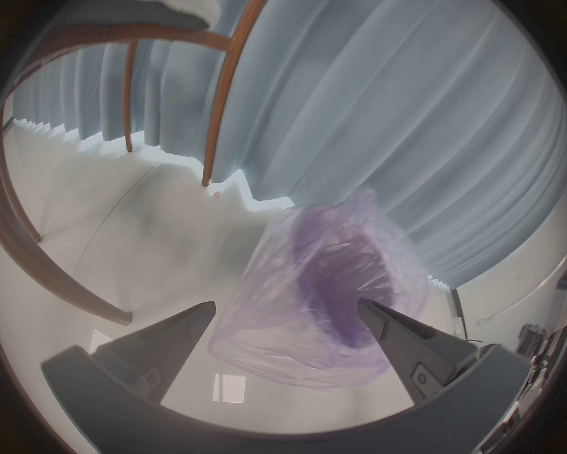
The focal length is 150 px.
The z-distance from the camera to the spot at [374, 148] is 31.3cm.
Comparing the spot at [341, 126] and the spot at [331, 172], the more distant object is the spot at [331, 172].
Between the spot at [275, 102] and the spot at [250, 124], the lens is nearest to the spot at [275, 102].
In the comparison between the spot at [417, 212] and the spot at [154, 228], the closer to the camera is the spot at [154, 228].
